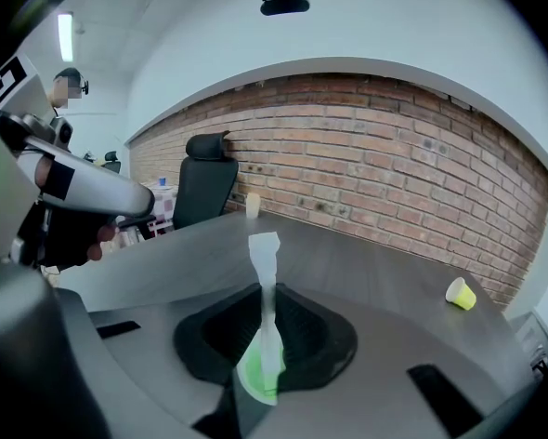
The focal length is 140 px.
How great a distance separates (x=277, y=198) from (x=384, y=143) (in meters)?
0.501

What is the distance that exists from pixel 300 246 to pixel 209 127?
901mm

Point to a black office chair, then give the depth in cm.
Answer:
[203,185], 68.2 cm

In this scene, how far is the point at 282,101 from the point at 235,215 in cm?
56.4

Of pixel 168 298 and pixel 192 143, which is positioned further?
pixel 192 143

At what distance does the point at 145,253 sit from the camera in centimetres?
27.4

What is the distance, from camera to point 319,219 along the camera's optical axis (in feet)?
1.944

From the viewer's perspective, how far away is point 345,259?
0.380m

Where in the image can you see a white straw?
(265,254)

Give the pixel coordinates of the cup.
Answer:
[255, 378]

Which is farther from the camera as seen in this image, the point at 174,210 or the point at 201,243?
the point at 174,210

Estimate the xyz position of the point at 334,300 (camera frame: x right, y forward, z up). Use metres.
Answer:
(0.113, 0.231, -0.150)

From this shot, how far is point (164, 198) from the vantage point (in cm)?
77.6

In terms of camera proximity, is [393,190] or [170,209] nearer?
[393,190]

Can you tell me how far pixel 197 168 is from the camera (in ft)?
2.335

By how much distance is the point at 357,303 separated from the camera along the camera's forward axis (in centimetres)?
23.5

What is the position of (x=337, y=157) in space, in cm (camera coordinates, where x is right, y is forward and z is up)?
(25.0, 49.6, 23.9)

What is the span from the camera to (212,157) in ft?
2.117

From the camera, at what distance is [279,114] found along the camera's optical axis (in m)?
0.550

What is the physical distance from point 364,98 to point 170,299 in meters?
0.822
